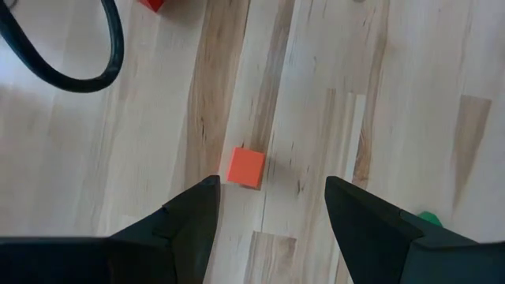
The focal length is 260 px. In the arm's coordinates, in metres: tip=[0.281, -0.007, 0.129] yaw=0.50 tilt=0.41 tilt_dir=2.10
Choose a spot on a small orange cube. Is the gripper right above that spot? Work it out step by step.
Small orange cube: at (245, 167)
Going straight down, the gripper lands at: (267, 172)
Offset right in the picture ≈ -0.020 m
Offset up in the picture ≈ 0.005 m
Picture right, in the arm's axes = (cos(yaw), sin(yaw)) = (cos(0.50), sin(0.50)) = (0.878, 0.479)
Picture up, in the arm's axes = (-sin(yaw), cos(yaw)) = (-0.479, 0.878)
Move = offset right × picture right + offset up × picture up = -0.020 × (0.878, 0.479) + 0.005 × (-0.479, 0.878) = (-0.020, -0.005) m
New position = tip + move = (0.281, -0.007) + (-0.020, -0.005) = (0.261, -0.012) m
Distance to move = √((-0.020)² + (-0.005)²) = 0.021 m
Lined up (within 0.02 m)? 0.021 ≥ 0.02, so no
